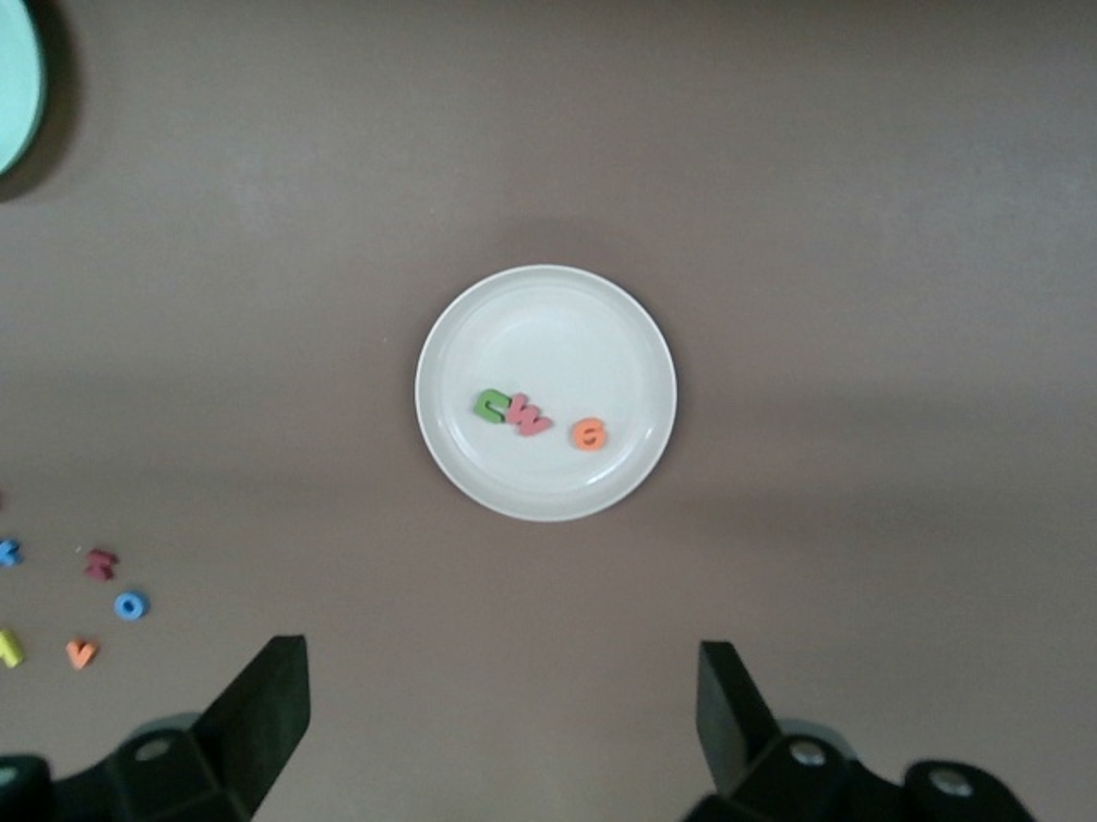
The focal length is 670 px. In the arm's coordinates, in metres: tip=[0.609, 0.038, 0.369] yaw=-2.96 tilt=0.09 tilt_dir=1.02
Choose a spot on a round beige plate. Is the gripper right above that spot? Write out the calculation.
Round beige plate: at (463, 343)
Where the gripper would land: (564, 402)
Gap right in the picture ≈ -0.078 m
Gap up in the picture ≈ 0.048 m
Picture right, in the arm's axes = (cos(yaw), sin(yaw)) = (cos(-2.96), sin(-2.96)) = (-0.984, -0.181)
Picture up, in the arm's axes = (-sin(yaw), cos(yaw)) = (0.181, -0.984)
Move = gap right · picture right + gap up · picture up = -0.078 · (-0.984, -0.181) + 0.048 · (0.181, -0.984) = (0.085, -0.033) m
Goal = tip + move = (0.609, 0.038) + (0.085, -0.033) = (0.694, 0.005) m
Length of the move = √(0.085² + (-0.033)²) = 0.091 m
Lined up (within 0.02 m)? 0.091 ≥ 0.02, so no
